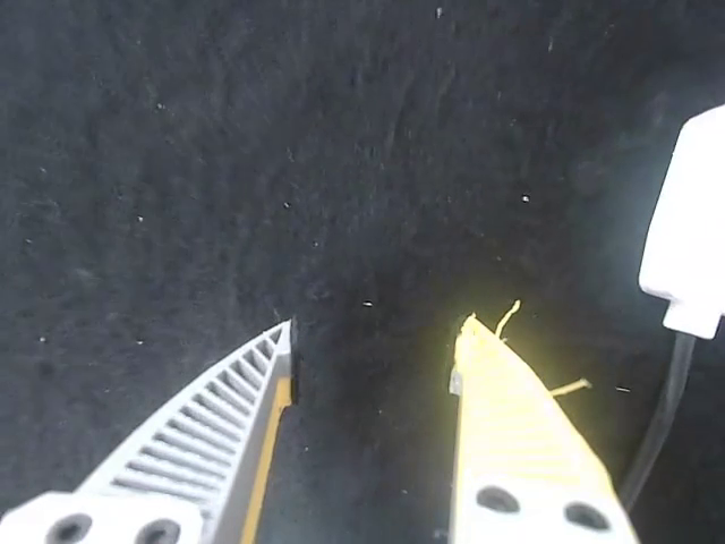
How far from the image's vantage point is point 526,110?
14.4cm

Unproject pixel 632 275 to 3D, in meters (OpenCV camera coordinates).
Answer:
(0.079, 0.003, 0.143)

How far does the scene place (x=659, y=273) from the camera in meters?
0.135

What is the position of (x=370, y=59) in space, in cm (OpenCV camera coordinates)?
(0.6, -5.7, 14.5)

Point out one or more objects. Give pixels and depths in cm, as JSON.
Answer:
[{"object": "block", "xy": [689, 231], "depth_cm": 12.9}]

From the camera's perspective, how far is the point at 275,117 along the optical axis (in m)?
0.145

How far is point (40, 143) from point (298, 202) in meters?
0.075

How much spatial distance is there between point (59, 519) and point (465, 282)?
10.7cm

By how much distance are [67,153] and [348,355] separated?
97 millimetres

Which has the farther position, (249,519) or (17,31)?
(17,31)

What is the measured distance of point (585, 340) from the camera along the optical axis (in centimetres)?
14.3

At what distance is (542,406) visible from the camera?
0.097 m

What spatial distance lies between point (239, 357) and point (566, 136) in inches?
4.19

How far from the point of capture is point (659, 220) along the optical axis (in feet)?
0.452

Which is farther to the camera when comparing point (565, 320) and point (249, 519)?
point (565, 320)

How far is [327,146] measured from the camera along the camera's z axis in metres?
0.144

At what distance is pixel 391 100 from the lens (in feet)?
0.473

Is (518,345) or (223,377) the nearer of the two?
(223,377)
